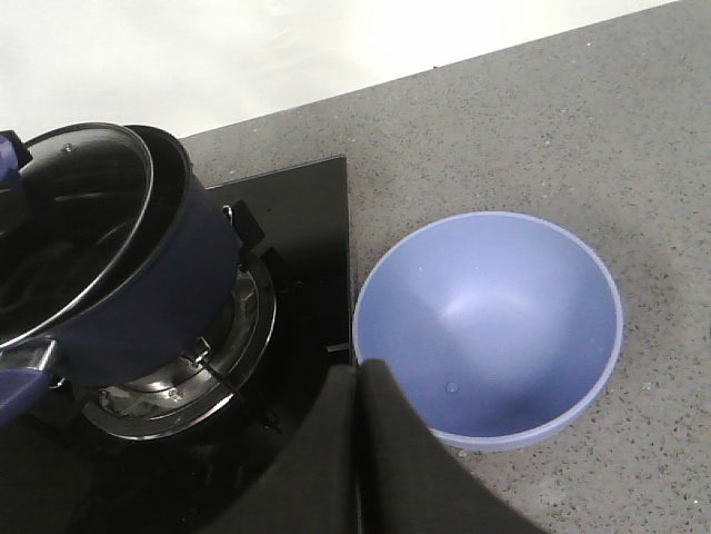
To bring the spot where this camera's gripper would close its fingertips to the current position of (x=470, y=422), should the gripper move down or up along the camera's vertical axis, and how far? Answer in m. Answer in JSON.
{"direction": "down", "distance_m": 0.072}

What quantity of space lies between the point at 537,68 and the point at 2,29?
0.507 m

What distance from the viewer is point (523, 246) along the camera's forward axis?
0.353 metres

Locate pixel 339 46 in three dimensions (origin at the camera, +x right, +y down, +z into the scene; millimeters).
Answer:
(-21, -215, 562)

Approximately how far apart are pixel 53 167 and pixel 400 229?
0.261m

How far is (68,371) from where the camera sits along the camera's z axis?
0.332m

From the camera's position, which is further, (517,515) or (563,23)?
(563,23)

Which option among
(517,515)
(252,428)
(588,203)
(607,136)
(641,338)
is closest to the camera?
(517,515)

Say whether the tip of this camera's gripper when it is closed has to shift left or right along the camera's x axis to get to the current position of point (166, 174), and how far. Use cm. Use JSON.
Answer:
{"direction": "left", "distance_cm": 12.4}

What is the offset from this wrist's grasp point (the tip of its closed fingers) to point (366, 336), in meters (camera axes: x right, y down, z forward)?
(0.003, 0.019, 0.220)

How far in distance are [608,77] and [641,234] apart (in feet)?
0.602

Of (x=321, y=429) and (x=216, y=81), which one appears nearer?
(x=321, y=429)

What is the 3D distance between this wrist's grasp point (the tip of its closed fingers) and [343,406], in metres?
0.026

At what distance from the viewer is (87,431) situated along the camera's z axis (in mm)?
421

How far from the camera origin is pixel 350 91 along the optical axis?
0.604 m

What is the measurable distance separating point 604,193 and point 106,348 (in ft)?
1.218

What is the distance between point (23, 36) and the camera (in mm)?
516

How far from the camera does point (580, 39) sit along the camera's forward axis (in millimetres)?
545

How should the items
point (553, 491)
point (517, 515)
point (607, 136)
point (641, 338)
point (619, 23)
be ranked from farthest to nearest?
point (619, 23) > point (607, 136) > point (641, 338) > point (553, 491) > point (517, 515)

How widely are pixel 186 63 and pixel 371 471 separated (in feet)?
1.819

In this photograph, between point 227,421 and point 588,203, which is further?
point 588,203

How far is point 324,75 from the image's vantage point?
1.921 ft

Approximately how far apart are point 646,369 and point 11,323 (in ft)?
1.228

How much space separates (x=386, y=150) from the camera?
530 millimetres

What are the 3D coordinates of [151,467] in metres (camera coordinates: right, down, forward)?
(-0.147, 0.149, 0.386)

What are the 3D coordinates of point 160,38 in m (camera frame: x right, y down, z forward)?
(-0.194, -0.211, 0.533)

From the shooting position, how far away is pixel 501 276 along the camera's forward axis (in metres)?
0.368
